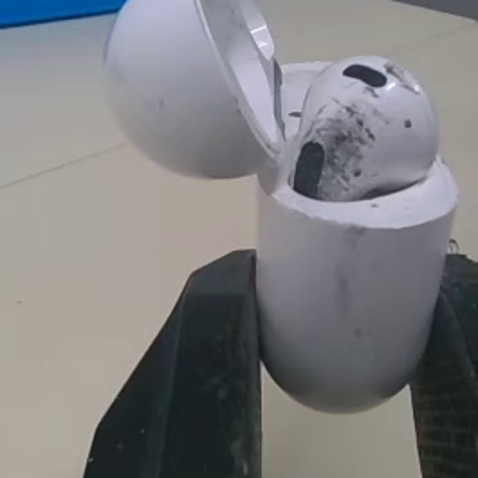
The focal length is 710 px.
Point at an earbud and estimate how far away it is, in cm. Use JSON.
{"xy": [368, 132], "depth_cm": 6.8}
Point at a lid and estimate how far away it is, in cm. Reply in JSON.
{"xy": [192, 69], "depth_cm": 6.6}
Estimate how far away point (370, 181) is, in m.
0.068
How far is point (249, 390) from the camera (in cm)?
6.4
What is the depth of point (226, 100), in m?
0.067
